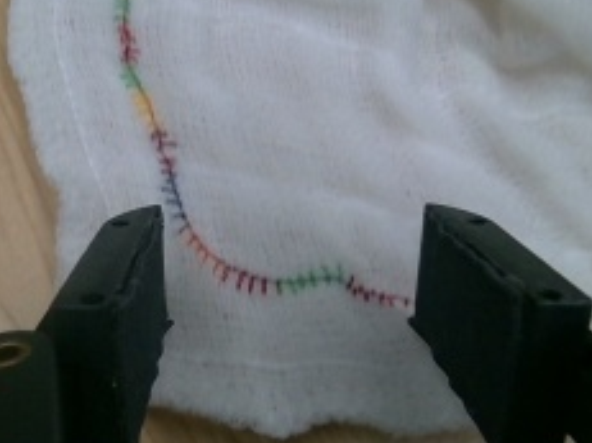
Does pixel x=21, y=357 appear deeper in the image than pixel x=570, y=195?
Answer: No
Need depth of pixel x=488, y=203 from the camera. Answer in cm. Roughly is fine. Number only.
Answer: 13
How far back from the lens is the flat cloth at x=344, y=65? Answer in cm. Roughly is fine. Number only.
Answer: 14
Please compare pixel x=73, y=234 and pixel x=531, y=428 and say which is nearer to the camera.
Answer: pixel x=531, y=428
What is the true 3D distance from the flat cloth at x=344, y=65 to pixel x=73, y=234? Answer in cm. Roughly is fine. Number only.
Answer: 8
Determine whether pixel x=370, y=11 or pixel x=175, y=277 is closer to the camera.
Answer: pixel x=175, y=277
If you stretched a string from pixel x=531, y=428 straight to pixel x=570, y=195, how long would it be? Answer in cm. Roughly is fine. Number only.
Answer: 8
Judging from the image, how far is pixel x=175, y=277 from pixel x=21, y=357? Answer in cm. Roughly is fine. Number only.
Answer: 4
